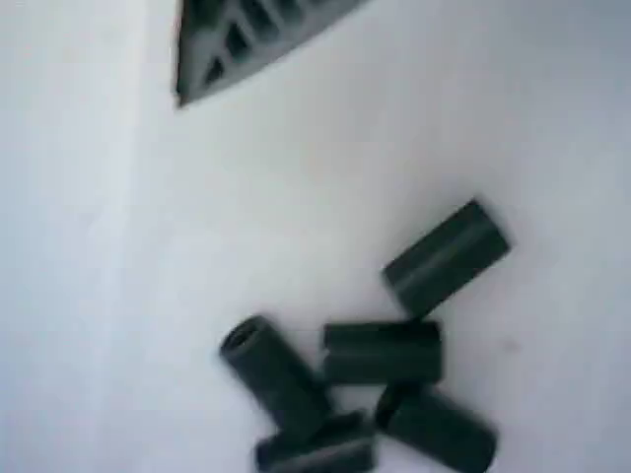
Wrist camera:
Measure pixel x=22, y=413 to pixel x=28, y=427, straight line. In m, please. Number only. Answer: 0.008
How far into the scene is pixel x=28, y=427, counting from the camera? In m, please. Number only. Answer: 0.237
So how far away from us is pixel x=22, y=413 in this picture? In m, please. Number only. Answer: 0.240
